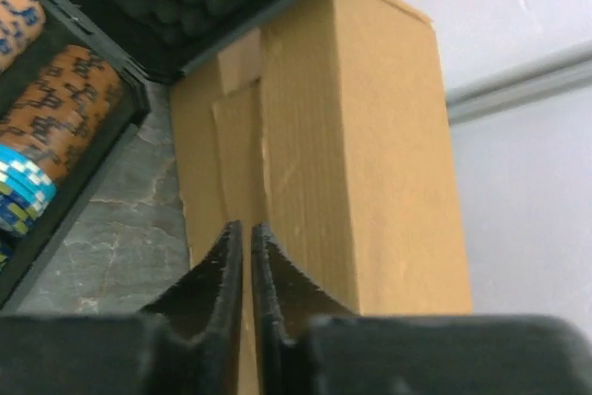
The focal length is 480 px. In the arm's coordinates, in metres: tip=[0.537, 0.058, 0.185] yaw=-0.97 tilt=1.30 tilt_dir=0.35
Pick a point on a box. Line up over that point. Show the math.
Box: at (314, 139)
Going straight down, the gripper lands at: (51, 276)
Gap right in the picture ≈ 0.075 m
Gap up in the picture ≈ 0.063 m
Picture right, in the arm's axes = (cos(yaw), sin(yaw)) = (cos(-0.97), sin(-0.97)) = (0.565, -0.825)
Picture up, in the arm's axes = (-sin(yaw), cos(yaw)) = (0.825, 0.565)
Move = gap right × picture right + gap up × picture up = 0.075 × (0.565, -0.825) + 0.063 × (0.825, 0.565) = (0.094, -0.026) m
Target = tip + move = (0.537, 0.058) + (0.094, -0.026) = (0.631, 0.032) m
Distance to move = √(0.094² + (-0.026)²) = 0.098 m
Lined up already (within 0.02 m)? 0.098 ≥ 0.02, so no
